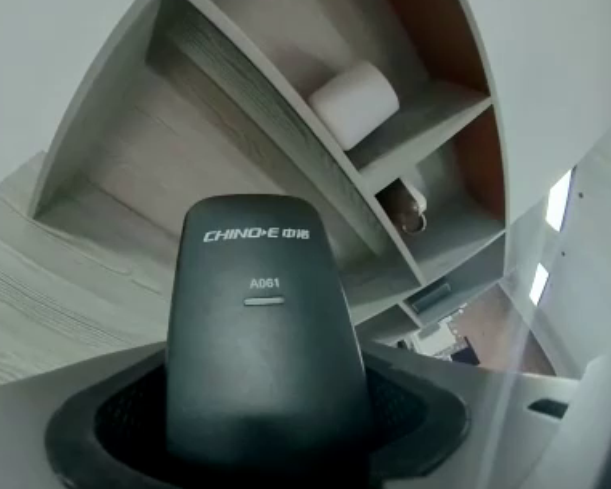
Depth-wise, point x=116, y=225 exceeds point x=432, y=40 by 2.9 in.
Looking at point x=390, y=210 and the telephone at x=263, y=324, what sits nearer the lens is the telephone at x=263, y=324.
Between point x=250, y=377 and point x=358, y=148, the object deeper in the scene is point x=358, y=148.
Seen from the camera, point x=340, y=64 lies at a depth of 11.6 in.
